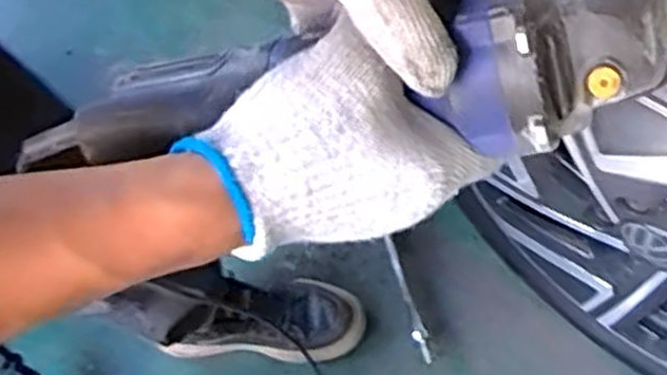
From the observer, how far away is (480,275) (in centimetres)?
106.3

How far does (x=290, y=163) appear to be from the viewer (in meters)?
0.319

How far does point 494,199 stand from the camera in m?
0.887

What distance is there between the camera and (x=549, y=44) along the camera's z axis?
12.56 inches

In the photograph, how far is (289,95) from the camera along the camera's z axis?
0.322 metres

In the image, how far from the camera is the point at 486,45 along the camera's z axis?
1.064 feet

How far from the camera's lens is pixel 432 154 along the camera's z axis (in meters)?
0.338

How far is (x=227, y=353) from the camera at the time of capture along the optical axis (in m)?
1.080

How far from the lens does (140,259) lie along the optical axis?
0.316 meters

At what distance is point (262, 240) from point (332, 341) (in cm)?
69.3

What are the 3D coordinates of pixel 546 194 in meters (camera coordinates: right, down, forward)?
(0.208, 0.007, 0.774)

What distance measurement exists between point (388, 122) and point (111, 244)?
11.2cm

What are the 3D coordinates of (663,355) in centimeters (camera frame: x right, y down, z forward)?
(37.4, 19.1, 86.3)

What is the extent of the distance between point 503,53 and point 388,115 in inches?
2.06

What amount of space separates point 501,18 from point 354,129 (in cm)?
7.3

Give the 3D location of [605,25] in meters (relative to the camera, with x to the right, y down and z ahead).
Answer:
(0.112, -0.067, 0.327)
